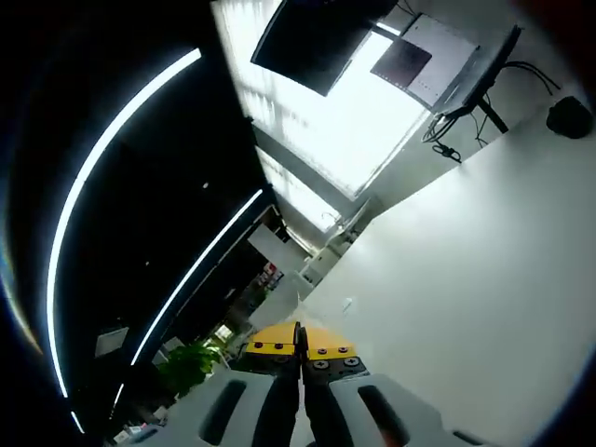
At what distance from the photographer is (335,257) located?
2.857 m

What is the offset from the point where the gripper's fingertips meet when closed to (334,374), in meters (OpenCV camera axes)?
(-0.002, 0.000, -0.067)

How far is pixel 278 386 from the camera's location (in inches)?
2.10

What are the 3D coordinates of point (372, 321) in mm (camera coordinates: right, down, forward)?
(103, 154, 293)

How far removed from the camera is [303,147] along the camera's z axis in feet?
6.670

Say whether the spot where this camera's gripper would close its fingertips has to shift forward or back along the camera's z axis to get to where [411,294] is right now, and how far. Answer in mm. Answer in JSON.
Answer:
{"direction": "forward", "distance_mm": 126}

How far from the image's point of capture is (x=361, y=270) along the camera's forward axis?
22.43 inches

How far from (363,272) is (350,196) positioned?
1.694 meters

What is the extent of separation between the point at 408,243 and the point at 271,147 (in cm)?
256.2

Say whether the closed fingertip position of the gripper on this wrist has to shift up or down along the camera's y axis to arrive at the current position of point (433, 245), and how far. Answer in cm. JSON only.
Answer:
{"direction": "up", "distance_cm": 2.8}

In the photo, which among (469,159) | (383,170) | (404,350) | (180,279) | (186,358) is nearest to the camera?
(404,350)

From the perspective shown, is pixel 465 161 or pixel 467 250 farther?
pixel 465 161

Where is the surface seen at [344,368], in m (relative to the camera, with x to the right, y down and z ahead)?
(0.014, 0.055, 0.064)

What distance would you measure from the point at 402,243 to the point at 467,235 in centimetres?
21.8

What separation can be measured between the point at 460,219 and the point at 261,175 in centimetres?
397.5

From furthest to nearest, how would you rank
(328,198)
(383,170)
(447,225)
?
(328,198), (383,170), (447,225)

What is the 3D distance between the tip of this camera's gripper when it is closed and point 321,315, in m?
0.470

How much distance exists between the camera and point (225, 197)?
11.036ft

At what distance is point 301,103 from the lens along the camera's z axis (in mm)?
1452

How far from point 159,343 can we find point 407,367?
6146mm

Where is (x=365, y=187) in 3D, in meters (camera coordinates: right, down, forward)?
(0.526, -0.396, 1.795)

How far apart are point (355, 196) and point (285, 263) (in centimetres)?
385.2

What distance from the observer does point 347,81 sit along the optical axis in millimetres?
977

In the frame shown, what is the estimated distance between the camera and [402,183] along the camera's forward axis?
137.4 centimetres

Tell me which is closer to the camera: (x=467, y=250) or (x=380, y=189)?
(x=467, y=250)

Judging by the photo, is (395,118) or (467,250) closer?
(467,250)

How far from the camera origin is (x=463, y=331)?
0.119 metres
